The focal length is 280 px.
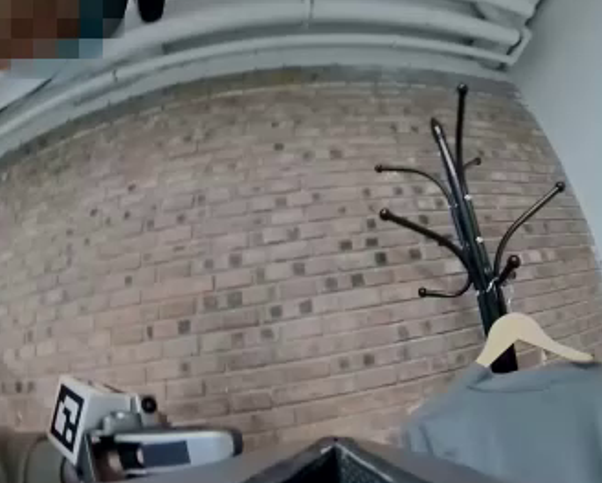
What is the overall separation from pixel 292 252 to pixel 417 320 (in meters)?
0.455

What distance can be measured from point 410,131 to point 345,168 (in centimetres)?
36.5

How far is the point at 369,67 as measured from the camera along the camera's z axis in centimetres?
133.2

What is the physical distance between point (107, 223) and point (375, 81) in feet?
4.303

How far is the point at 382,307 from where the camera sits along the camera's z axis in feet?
2.667

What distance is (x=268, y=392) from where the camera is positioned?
2.365 ft

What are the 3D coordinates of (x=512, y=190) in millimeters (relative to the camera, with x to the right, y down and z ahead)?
(889, -260, 1010)

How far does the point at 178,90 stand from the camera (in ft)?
4.204

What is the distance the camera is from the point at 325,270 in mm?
870

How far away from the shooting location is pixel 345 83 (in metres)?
1.265

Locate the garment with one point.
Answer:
[536,432]

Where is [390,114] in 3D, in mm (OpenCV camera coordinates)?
(375, -568, 1172)

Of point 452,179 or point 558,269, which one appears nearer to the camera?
point 452,179

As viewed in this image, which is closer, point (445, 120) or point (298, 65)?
point (445, 120)

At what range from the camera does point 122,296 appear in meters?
0.860

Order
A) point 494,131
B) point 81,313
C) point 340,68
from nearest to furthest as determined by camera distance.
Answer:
point 81,313 → point 494,131 → point 340,68

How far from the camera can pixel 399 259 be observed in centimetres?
87.9

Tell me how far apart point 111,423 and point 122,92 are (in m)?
1.667
